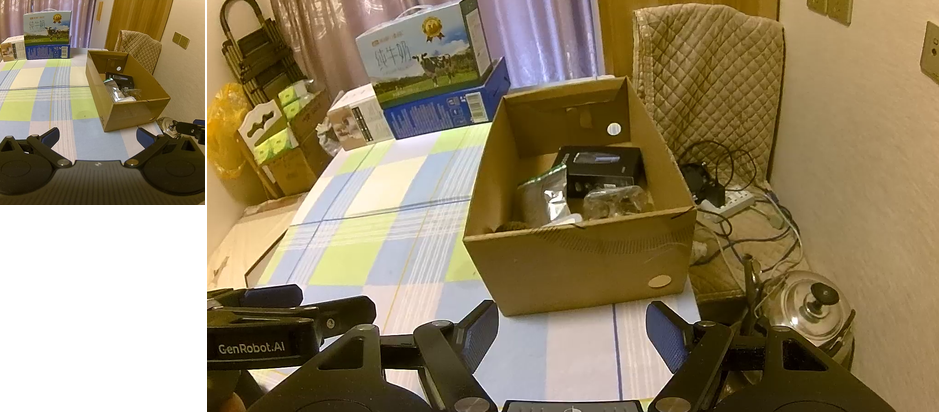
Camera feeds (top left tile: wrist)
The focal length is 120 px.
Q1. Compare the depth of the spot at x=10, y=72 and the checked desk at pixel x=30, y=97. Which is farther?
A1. The spot at x=10, y=72

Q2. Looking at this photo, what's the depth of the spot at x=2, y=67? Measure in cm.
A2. 48.4 centimetres

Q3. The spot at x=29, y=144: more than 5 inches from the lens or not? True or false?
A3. False

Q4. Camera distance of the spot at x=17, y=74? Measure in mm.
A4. 469 millimetres

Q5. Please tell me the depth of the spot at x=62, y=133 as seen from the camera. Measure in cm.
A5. 32.5 centimetres

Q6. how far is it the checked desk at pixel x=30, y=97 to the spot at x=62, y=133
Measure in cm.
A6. 20.4 centimetres

